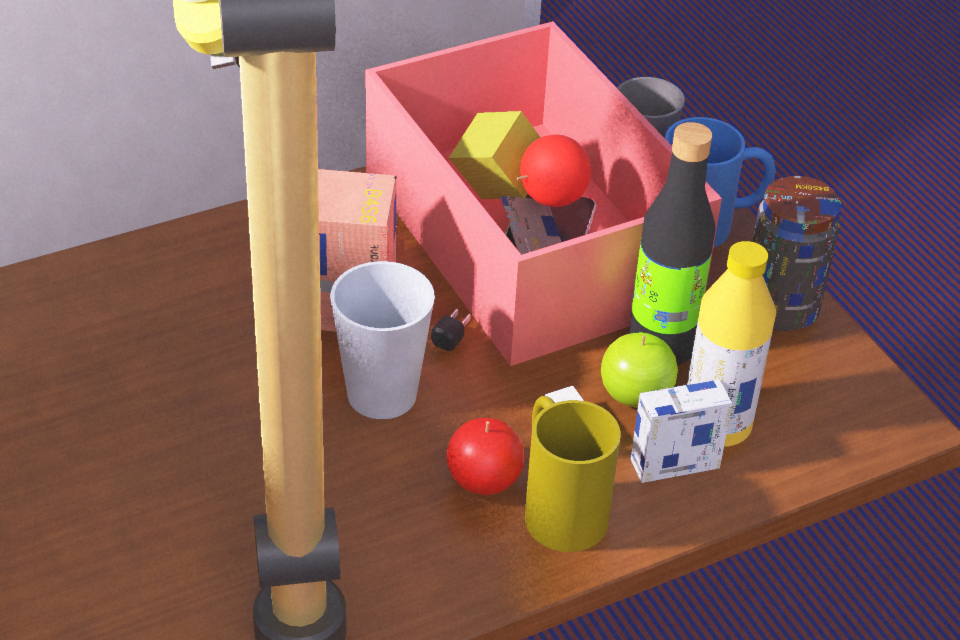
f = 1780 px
the bottle at (x=676, y=247) depth (from camera):
1.5 meters
viewer distance to the plug at (x=448, y=331):
1.5 meters
the jar at (x=797, y=246) depth from viewpoint:
1.5 meters
direct distance the jar at (x=797, y=246)–the plug at (x=448, y=331):
0.3 meters
the spot at pixel (x=568, y=347) distance from lens:
1.6 meters
point-to-point distance the cube at (x=495, y=153)–the spot at pixel (x=611, y=431):
0.3 meters
